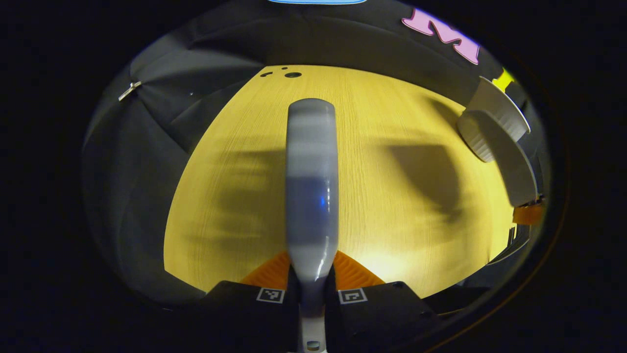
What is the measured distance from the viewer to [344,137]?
0.275 m

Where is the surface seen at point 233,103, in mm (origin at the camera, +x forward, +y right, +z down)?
(335, -214, -232)

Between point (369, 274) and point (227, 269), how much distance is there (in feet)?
0.612

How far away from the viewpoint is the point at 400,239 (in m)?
0.187

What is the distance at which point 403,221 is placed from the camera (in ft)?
0.654

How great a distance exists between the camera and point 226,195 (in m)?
0.213

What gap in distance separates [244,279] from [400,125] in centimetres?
40.4

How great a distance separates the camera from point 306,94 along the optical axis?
13.64 inches

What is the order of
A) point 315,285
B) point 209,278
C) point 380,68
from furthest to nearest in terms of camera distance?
point 380,68 > point 209,278 > point 315,285

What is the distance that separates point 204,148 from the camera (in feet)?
0.848

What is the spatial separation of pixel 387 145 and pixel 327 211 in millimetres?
238

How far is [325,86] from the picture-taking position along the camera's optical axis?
0.375 m

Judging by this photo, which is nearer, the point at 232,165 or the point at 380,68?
the point at 232,165

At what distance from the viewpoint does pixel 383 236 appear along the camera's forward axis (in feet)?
0.628

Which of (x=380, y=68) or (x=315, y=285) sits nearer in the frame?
(x=315, y=285)

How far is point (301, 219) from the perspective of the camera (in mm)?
100

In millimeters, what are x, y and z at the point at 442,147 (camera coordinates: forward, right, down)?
(278, 314, -89)

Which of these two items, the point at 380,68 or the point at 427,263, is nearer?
the point at 427,263

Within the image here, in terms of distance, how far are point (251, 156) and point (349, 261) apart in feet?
0.742

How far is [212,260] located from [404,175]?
1.124 ft

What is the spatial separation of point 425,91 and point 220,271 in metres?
0.901

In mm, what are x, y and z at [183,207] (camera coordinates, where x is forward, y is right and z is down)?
(197, -223, 55)

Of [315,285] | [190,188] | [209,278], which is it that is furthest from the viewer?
[190,188]
